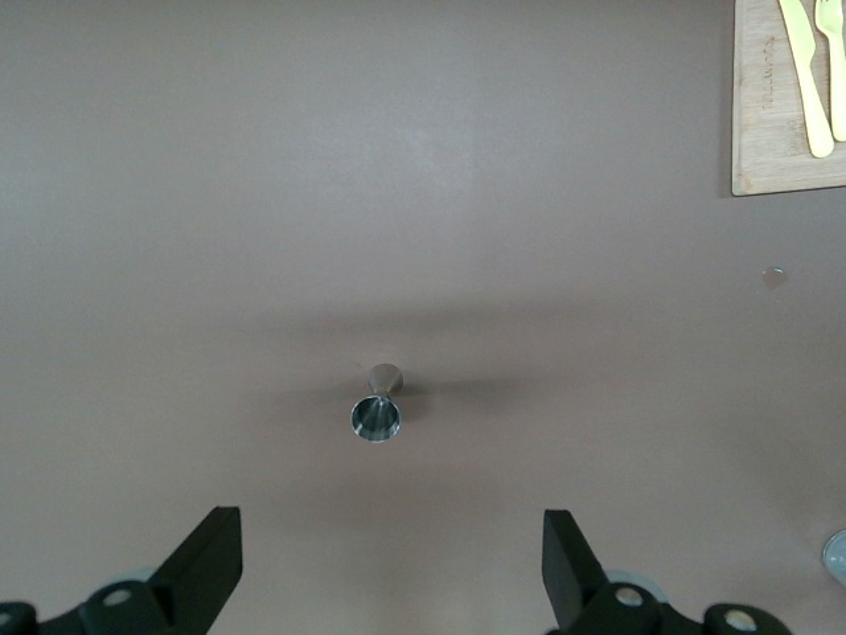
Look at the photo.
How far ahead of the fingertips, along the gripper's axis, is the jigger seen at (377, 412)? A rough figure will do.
Approximately 33 centimetres
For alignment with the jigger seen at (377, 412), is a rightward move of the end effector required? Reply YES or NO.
NO
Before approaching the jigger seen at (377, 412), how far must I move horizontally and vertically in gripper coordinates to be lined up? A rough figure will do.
Left 4 centimetres and down 5 centimetres
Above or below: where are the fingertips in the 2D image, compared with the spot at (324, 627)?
Above
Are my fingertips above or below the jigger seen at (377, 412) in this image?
Below
